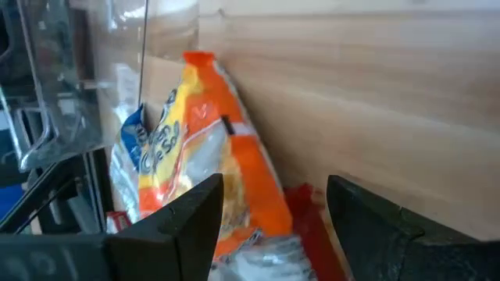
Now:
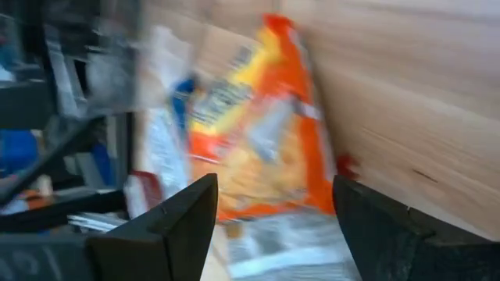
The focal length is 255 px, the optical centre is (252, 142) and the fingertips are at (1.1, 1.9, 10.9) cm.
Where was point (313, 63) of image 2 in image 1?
[237, 85]
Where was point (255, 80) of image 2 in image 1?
[185, 113]
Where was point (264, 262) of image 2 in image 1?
out of view
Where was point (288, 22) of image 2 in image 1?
[204, 54]
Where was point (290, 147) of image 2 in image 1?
[229, 172]
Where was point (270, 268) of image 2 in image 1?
out of view
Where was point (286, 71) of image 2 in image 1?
[212, 97]
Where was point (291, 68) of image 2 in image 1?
[217, 93]
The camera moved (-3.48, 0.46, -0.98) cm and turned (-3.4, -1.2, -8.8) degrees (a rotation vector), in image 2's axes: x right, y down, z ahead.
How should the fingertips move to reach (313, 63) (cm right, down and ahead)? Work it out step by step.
Match in image 1: (237, 85)
Lens distortion: small
With the camera's turn undone = (237, 85) rotated by (3.4, 1.2, 8.8) degrees = (252, 68)
Shift in x = 252 − 313 = -61 px
Pixels from centre = 252 − 252 = 0 px
Depth = (focal length × move right − pixels from centre × move ahead) / shift = (255 × (-3.48) − 0 × (-0.98)) / (-61) = (-887.4 − 0) / (-61) = -887.4 / (-61) = 14.5 cm
Right of the camera = (x − centre x) × depth / focal length = (313 − 252) × 14.5 / 255 = 3.5 cm
Down from the camera = (y − centre y) × depth / focal length = (63 − 142) × 14.5 / 255 = -4.5 cm
Offset = (right, down, depth) − fingertips = (3.5, -4.5, 14.5) − (1.1, 1.9, 10.9) = (2.4, -6.4, 3.6) cm
Between the fingers? no
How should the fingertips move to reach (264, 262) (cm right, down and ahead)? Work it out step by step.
Match in image 1: out of view, so can't triangulate
Depth ≈ 16.4 cm
Right of the camera = (x − centre x) × depth / focal length = (264 − 252) × 16.4 / 255 = 0.8 cm
Down from the camera = (y − centre y) × depth / focal length = (262 − 142) × 16.4 / 255 = 7.7 cm
Offset = (right, down, depth) − fingertips = (0.8, 7.7, 16.4) − (1.1, 1.9, 10.9) = (-0.3, 5.8, 5.5) cm
Between the fingers? no
